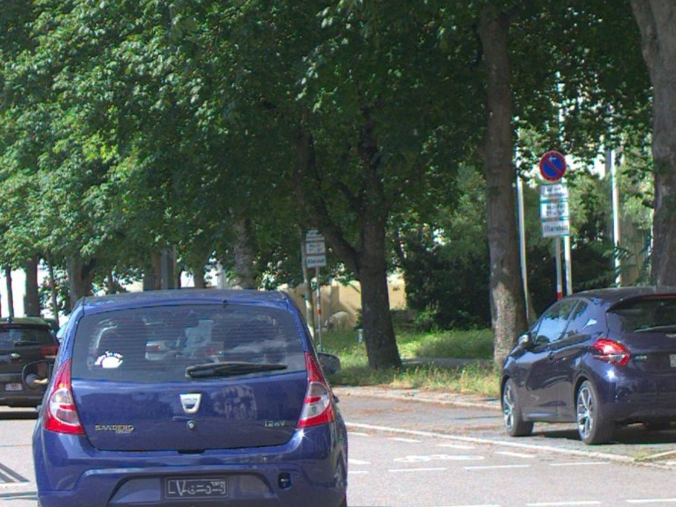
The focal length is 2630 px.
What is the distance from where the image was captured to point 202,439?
44.6ft

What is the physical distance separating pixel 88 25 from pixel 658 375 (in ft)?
66.8

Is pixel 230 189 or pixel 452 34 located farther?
pixel 230 189

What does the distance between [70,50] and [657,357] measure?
2031 centimetres

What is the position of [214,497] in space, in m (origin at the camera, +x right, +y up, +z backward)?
(-0.64, -1.25, -13.57)

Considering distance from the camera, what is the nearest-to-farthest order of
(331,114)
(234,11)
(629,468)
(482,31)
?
(629,468)
(482,31)
(234,11)
(331,114)

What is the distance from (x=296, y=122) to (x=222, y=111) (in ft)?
5.64

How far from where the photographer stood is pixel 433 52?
41.3 meters

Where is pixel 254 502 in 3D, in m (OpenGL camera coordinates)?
(-0.43, -1.29, -13.68)

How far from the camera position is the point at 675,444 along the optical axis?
24.5 meters

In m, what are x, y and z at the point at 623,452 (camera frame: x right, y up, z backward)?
(2.54, -1.77, -23.65)

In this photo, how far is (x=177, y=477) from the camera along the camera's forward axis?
13529mm

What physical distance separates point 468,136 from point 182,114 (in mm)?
5398

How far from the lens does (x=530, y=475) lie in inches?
828

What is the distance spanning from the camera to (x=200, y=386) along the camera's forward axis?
45.0ft

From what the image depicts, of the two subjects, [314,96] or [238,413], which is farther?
[314,96]

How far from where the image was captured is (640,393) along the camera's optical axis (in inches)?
953

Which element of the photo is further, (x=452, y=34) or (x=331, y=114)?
(x=331, y=114)

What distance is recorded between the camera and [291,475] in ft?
44.6

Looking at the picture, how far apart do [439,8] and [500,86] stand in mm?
4703

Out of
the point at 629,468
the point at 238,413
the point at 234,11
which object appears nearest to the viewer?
the point at 238,413

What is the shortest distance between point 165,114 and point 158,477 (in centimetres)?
3023

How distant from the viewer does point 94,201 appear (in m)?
68.1
